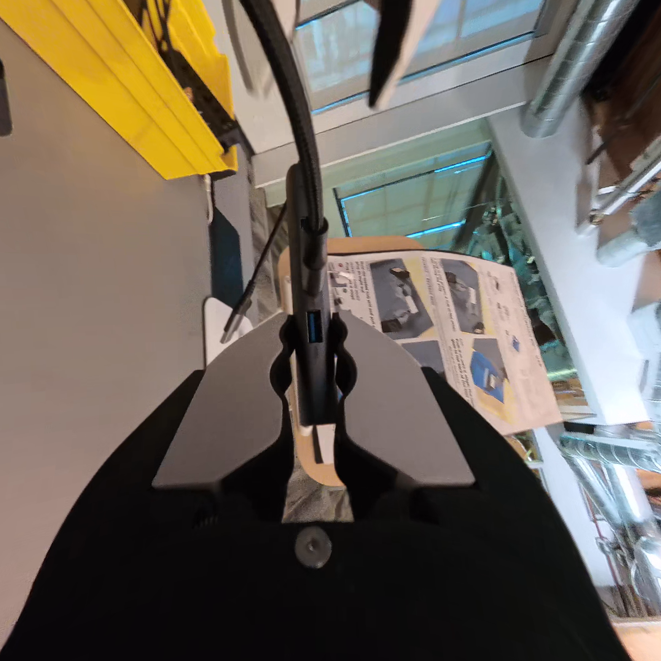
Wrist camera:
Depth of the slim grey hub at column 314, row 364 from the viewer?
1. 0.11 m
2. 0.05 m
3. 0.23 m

1.

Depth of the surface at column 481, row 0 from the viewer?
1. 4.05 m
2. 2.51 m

2.

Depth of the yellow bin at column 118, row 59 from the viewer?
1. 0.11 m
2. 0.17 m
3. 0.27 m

3.

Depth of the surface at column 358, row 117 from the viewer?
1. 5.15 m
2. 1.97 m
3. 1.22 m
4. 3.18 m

4.

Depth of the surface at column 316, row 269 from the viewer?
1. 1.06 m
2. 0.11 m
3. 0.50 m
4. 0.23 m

2.

